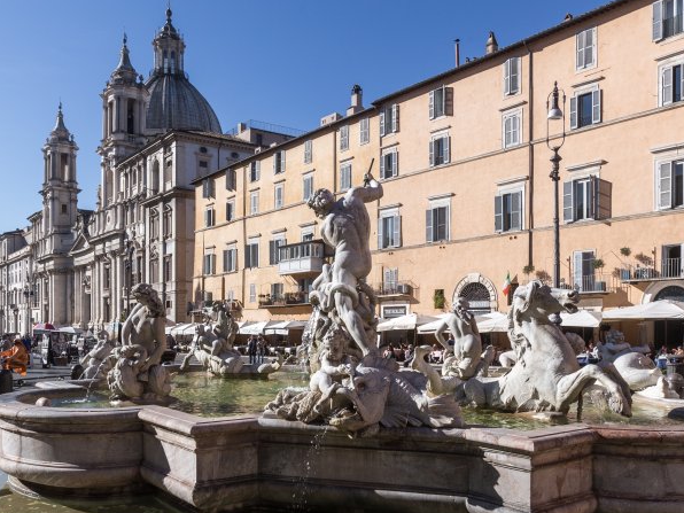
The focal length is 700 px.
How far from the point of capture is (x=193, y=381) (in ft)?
36.9

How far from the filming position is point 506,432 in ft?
15.3

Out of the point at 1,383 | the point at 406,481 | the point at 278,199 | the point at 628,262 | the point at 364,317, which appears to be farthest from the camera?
the point at 278,199

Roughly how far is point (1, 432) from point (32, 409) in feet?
2.11

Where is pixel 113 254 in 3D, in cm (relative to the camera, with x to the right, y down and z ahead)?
(-2245, -10, 6868)

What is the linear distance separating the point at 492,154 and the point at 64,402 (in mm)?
26176

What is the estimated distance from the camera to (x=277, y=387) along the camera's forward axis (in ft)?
34.2

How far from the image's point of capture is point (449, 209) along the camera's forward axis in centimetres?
3327

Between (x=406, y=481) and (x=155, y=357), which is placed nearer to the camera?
(x=406, y=481)

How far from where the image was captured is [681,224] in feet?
81.9

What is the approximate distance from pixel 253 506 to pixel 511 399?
274cm

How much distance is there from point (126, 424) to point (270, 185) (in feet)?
132

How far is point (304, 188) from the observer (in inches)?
1667

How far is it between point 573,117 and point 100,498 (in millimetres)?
26833

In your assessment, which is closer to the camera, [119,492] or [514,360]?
[119,492]

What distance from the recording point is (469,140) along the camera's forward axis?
107 feet

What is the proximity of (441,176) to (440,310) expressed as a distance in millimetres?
6464

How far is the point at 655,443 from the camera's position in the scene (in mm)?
4743

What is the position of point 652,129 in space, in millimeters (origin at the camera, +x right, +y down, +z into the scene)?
(11408, -4616, 26450)

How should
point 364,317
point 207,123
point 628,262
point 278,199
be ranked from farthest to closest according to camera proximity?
1. point 207,123
2. point 278,199
3. point 628,262
4. point 364,317

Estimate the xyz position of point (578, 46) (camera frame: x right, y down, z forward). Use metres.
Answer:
(9.53, -8.37, 29.25)

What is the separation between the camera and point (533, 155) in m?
29.8

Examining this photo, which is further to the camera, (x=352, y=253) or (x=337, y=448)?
(x=352, y=253)
